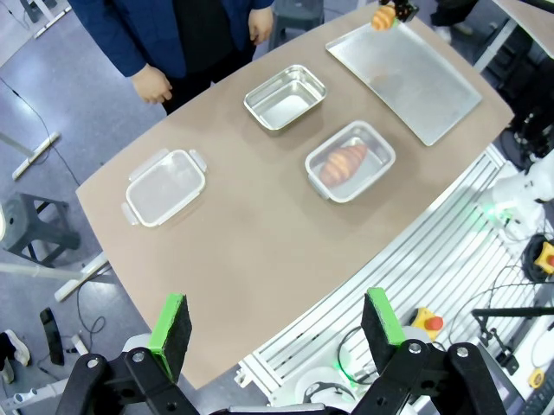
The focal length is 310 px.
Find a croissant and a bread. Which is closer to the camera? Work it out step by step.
Croissant: pixel (343, 163), depth: about 71.9 cm
Bread: pixel (385, 15), depth: about 63.6 cm
Compare the depths: 63.6 < 71.9
Closer to the camera: bread
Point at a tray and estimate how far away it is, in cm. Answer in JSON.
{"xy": [402, 69], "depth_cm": 79.9}
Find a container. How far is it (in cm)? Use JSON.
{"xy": [379, 157], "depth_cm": 71.7}
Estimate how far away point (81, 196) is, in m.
0.728
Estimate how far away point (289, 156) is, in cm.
73.8
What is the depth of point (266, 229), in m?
0.698
